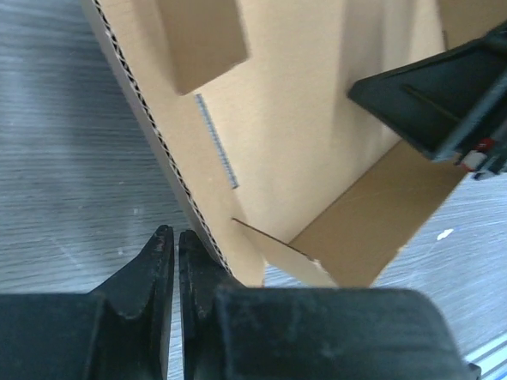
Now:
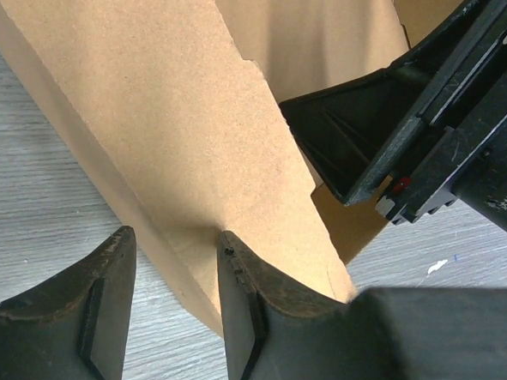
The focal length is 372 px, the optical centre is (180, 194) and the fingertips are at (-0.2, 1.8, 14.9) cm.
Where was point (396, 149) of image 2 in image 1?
[490, 105]
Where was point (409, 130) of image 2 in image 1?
[504, 88]
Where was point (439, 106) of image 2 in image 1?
out of view
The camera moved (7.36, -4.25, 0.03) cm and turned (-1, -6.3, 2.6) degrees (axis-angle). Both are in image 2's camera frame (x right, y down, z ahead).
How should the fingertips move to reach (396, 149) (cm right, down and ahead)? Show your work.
In image 1: (490, 105)
Lens distortion: small
Without the rotation = (490, 105) rotated by (1, 6.3, -2.6) degrees = (563, 72)
Disparity in x = 563 − 396 = 167 px
Pixels from centre = 563 − 180 = 383 px
Depth = (focal length × move right − pixels from centre × move ahead) / disparity = (372 × 7.36 − 383 × 0.03) / 167 = (2737.92 − 11.49) / 167 = 2726.43 / 167 = 16.3 cm
Right of the camera = (x − centre x) × depth / focal length = (396 − 180) × 16.3 / 372 = 9.5 cm
Down from the camera = (y − centre y) × depth / focal length = (149 − 194) × 16.3 / 372 = -2.0 cm
Offset = (right, down, depth) − fingertips = (9.5, -2.0, 16.3) − (-0.2, 1.8, 14.9) = (9.7, -3.8, 1.4) cm
Between the fingers? no
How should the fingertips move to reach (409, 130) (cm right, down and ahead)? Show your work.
In image 1: (504, 88)
Lens distortion: small
Without the rotation = (504, 88) rotated by (1, 6.3, -2.6) degrees = (580, 51)
Disparity in x = 580 − 409 = 171 px
Pixels from centre = 580 − 180 = 400 px
Depth = (focal length × move right − pixels from centre × move ahead) / disparity = (372 × 7.36 − 400 × 0.03) / 171 = (2737.92 − 12) / 171 = 2725.92 / 171 = 15.9 cm
Right of the camera ≈ 9.9 cm
Down from the camera ≈ -2.8 cm
Offset = (right, down, depth) − fingertips = (9.9, -2.8, 15.9) − (-0.2, 1.8, 14.9) = (10.1, -4.6, 1.0) cm
Between the fingers? no
